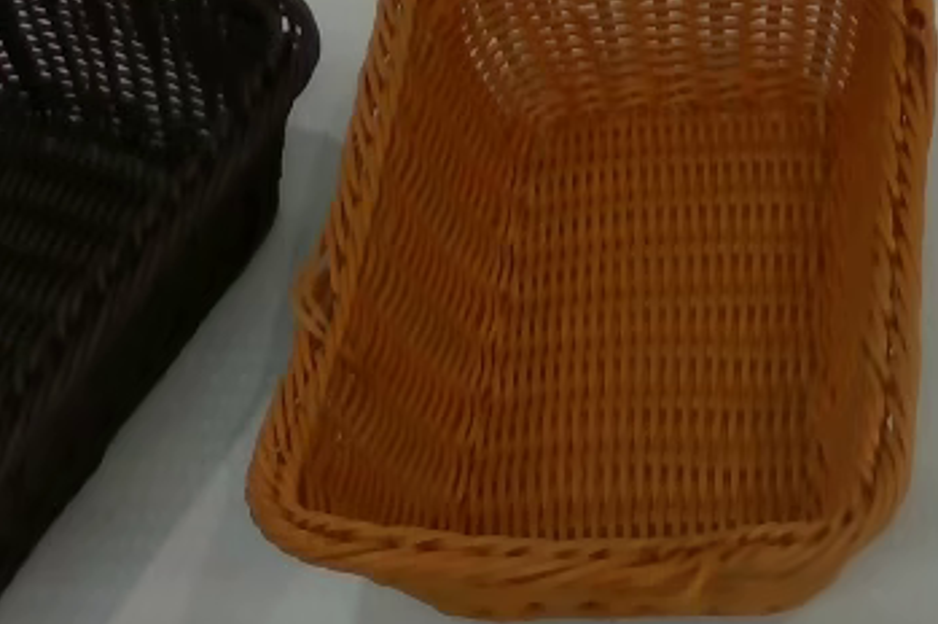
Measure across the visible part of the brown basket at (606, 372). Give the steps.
Actual span ≈ 18.2 cm
Opposite edges: (329, 222), (917, 254)
Apparent span = √((917 - 329)² + (254 - 222)²) = 589 px
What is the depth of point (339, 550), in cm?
44.7
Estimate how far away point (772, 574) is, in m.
0.442
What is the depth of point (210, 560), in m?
0.551
